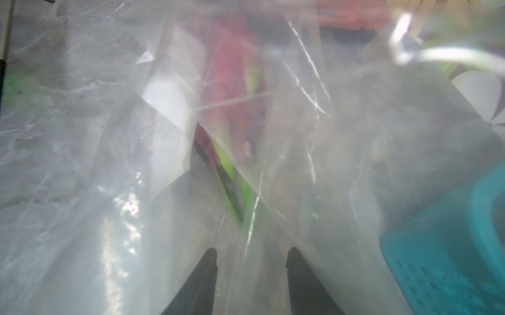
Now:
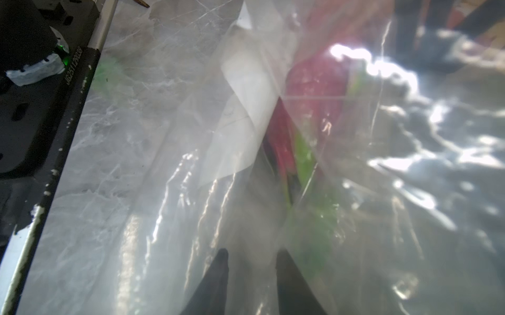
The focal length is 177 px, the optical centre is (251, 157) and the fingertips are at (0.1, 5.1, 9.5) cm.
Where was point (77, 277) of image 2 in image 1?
[26, 272]
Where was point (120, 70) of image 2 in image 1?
[32, 80]
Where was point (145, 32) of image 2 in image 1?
[54, 33]
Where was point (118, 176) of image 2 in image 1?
[50, 184]
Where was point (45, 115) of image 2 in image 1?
out of view
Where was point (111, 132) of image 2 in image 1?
[35, 145]
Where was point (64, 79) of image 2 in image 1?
out of view
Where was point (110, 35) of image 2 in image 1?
[13, 40]
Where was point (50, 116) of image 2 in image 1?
out of view
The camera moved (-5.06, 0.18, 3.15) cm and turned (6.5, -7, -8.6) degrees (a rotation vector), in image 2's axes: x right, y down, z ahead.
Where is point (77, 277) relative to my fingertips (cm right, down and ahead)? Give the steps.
In image 1: (26, 272)
Lens distortion: small, but non-square pixels can throw off triangulation
Estimated depth ≈ 10.2 cm
Right of the camera ≈ -10.0 cm
Down from the camera ≈ 6.5 cm
Offset = (right, down, depth) - fingertips = (-10.0, 6.5, 10.2) - (0.1, 5.1, 9.5) = (-10.1, 1.4, 0.7) cm
Is that point where the fingertips would close? no
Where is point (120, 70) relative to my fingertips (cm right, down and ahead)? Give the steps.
In image 1: (32, 80)
Lens distortion: small
Without the rotation = (32, 80) rotated by (-6.5, 7, 8.6) degrees = (97, 85)
Parallax in x = 97 - 120 = -23 px
Pixels from centre = 97 - 251 = -154 px
Depth = (focal length * move right - pixels from centre * move ahead) / parallax = (177 * (-5.06) - (-154) * 3.15) / (-23) = (-895.62 - (-485.1)) / (-23) = -410.52 / (-23) = 17.8 cm
Right of the camera ≈ -13.2 cm
Down from the camera ≈ -8.2 cm
Offset = (right, down, depth) - fingertips = (-13.2, -8.2, 17.8) - (0.1, 5.1, 9.5) = (-13.3, -13.3, 8.3) cm
Is that point where the fingertips would close? no
